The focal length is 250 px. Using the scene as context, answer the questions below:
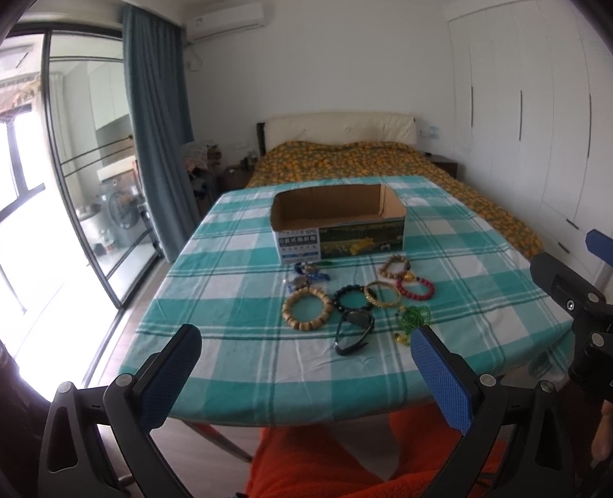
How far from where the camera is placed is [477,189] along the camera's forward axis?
2.28 meters

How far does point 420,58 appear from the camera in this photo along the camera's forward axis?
202.2 cm

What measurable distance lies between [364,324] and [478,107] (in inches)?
113.04

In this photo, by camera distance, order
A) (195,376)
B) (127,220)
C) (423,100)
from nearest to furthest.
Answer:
(195,376) < (127,220) < (423,100)

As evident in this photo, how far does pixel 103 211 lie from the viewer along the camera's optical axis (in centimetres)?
211.1

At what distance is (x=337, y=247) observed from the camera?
20.16 inches

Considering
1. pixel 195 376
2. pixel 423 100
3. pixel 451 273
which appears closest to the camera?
pixel 195 376

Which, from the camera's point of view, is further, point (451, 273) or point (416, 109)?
point (416, 109)

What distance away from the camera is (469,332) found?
0.32m

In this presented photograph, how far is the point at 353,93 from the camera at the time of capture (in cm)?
230.9

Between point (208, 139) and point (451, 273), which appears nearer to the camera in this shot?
point (451, 273)

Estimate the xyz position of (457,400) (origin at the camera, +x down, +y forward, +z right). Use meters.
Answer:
(0.052, 0.062, 0.052)

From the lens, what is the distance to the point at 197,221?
7.037 ft

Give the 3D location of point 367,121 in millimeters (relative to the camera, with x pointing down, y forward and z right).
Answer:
(-1361, 2337, 648)

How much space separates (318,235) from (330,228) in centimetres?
2.8

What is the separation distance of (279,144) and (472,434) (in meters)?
2.69

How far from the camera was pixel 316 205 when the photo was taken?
0.67 metres

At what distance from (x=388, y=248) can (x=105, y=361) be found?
1774 mm

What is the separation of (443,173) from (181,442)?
8.618 ft

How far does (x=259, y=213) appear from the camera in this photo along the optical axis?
778 millimetres

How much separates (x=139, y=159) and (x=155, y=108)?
44.4 cm

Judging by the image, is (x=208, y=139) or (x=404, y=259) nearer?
(x=404, y=259)

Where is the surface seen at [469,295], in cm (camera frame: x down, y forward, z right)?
(8.5, 38.5, 30.4)
